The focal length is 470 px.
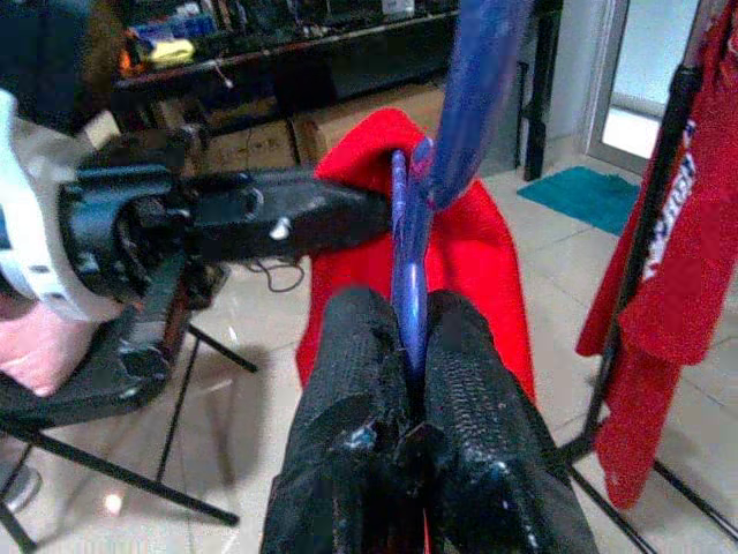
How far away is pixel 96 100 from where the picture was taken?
0.465ft

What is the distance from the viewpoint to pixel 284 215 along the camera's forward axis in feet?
0.494

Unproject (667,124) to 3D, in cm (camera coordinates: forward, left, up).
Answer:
(57.5, -36.8, 18.1)

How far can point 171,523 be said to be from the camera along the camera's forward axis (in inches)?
36.69

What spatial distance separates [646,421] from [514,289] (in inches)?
24.29

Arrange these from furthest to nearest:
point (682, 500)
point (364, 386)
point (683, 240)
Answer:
point (682, 500) > point (683, 240) > point (364, 386)

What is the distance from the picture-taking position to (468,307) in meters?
0.084

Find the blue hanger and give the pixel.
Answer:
(405, 247)

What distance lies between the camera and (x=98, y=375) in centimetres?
77.7

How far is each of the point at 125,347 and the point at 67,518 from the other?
3.726 ft

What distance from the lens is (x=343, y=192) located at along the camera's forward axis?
15.1cm

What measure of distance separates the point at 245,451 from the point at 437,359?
107.2cm

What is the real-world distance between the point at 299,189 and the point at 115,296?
0.070 metres

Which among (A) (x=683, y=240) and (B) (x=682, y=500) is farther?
(B) (x=682, y=500)

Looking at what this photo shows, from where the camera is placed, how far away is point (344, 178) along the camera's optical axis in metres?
0.152

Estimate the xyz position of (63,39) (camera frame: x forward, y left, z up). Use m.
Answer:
(0.118, 0.078, 0.059)

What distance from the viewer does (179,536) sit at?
2.982 feet

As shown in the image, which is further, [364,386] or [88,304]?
[88,304]
